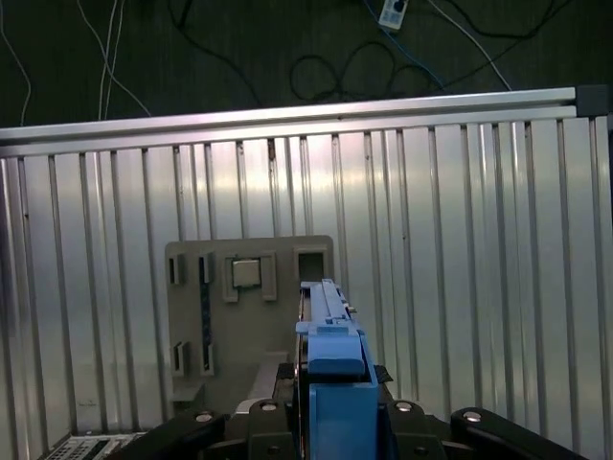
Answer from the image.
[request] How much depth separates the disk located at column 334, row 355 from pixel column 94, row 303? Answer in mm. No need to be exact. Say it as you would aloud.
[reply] three hundred fifty-four millimetres
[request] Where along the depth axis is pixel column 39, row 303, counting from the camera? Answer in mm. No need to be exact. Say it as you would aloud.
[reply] four hundred eighty millimetres
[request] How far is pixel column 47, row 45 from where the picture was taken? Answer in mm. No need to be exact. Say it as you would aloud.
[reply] one thousand three hundred sixteen millimetres
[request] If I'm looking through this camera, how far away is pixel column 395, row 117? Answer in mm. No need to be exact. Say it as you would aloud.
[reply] four hundred sixty-nine millimetres
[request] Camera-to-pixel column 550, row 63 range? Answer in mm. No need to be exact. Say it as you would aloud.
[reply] one thousand two hundred eighty-three millimetres
